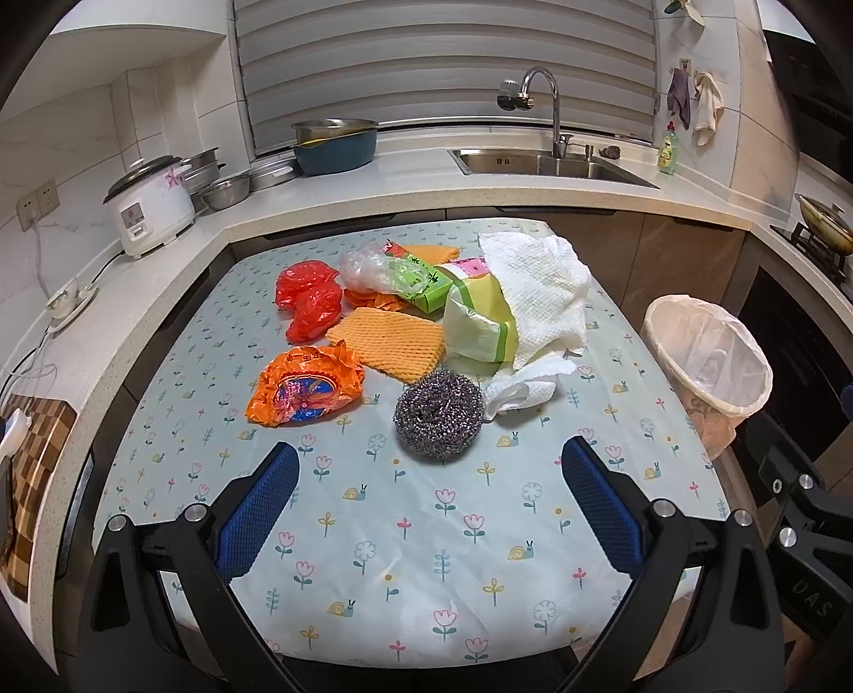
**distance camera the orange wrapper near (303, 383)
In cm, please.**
32.1 centimeters

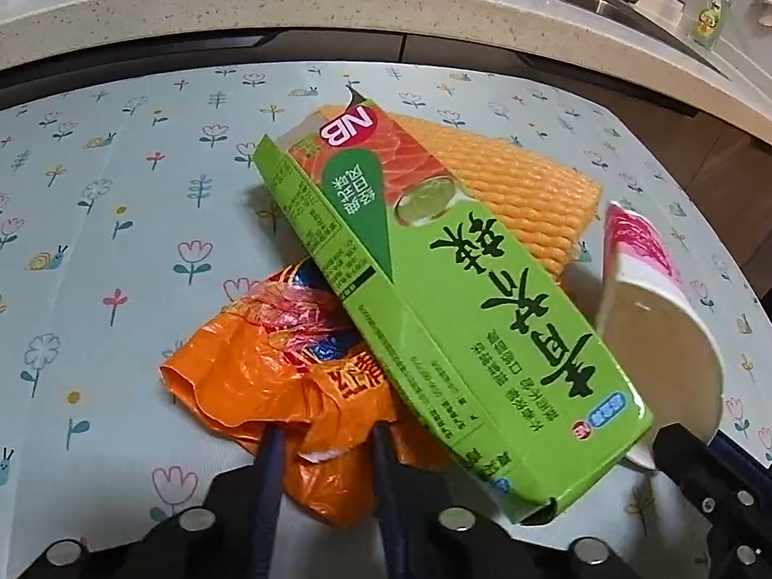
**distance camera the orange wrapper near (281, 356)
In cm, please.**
13.6 centimeters

